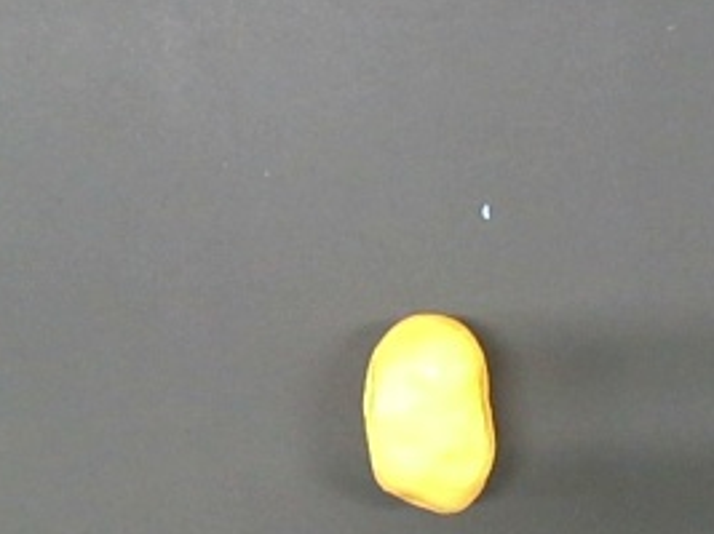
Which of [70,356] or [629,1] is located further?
[70,356]

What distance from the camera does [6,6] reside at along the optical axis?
0.501m

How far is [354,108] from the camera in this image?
0.496 m

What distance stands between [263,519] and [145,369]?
9.6 cm

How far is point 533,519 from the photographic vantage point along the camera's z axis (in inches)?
20.35

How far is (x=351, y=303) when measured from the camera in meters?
0.509

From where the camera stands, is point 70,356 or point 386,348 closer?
point 386,348

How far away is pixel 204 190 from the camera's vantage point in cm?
50.6

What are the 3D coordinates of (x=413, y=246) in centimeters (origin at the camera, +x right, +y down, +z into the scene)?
(2.8, -1.0, 50.3)

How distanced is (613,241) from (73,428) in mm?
283

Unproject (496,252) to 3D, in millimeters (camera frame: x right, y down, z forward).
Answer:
(68, -7, 501)

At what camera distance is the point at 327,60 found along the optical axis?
1.620 ft

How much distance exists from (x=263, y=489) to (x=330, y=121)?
0.612 ft

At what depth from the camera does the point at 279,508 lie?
0.525 metres

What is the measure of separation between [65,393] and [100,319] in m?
0.042

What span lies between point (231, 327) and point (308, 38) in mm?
145

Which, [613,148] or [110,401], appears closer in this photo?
[613,148]

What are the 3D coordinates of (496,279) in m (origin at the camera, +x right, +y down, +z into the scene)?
(0.068, 0.006, 0.502)

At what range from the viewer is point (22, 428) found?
1.732 feet

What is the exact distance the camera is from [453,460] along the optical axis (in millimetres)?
446

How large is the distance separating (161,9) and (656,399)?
0.305 m
